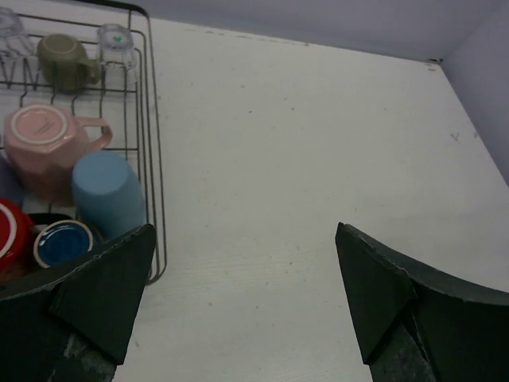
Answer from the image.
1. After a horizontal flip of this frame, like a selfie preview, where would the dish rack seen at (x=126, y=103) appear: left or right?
Right
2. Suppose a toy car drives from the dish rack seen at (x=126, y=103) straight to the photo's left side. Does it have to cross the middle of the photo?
No
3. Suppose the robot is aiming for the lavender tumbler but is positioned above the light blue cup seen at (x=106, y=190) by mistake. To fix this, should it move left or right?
Left
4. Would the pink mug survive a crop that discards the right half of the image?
Yes
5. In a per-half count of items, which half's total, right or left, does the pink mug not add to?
Right
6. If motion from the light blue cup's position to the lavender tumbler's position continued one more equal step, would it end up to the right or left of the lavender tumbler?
Left
